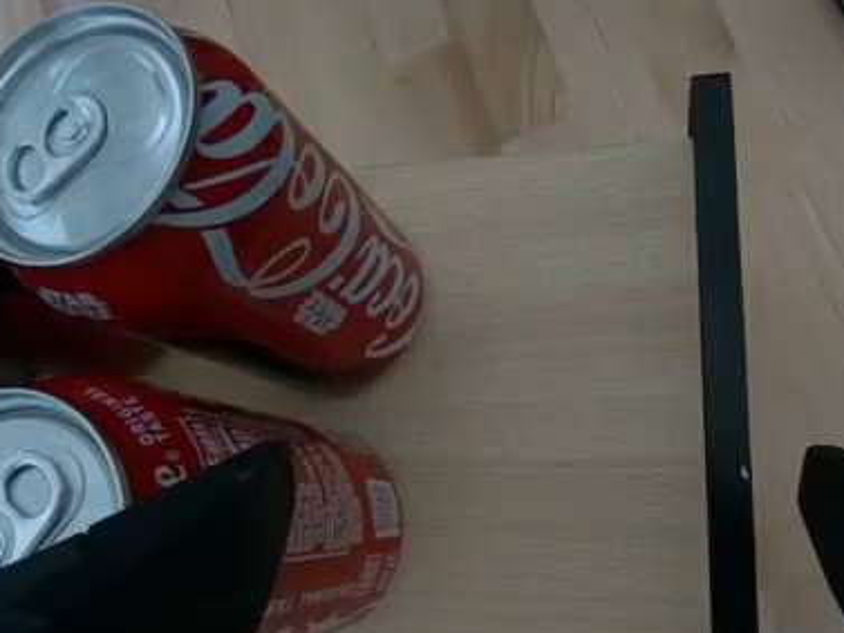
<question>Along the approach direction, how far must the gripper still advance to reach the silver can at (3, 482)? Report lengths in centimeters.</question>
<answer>0.8 centimeters</answer>
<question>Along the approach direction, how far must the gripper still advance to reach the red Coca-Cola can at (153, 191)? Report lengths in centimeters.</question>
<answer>3.2 centimeters</answer>
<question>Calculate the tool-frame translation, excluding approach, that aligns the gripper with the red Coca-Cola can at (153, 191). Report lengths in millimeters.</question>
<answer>Left by 69 millimeters, up by 39 millimeters</answer>
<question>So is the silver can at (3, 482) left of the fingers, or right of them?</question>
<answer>Left</answer>
